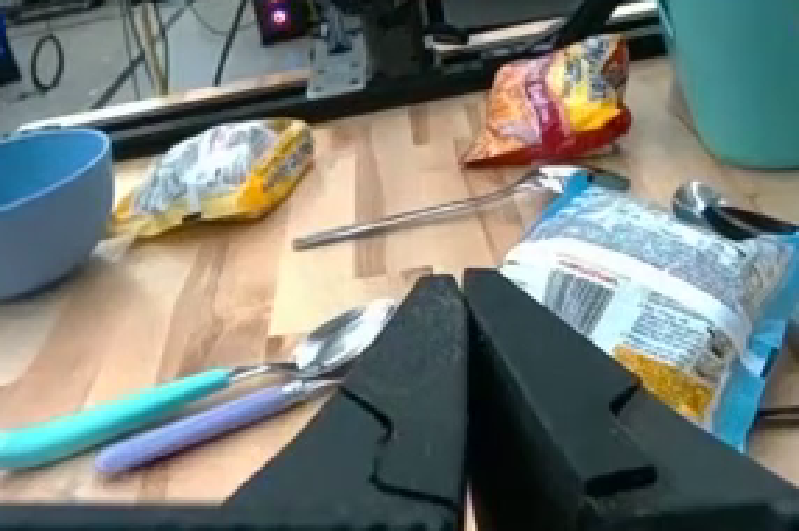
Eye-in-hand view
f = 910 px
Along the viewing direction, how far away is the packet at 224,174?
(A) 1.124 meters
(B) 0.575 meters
B
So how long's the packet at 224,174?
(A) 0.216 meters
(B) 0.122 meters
B
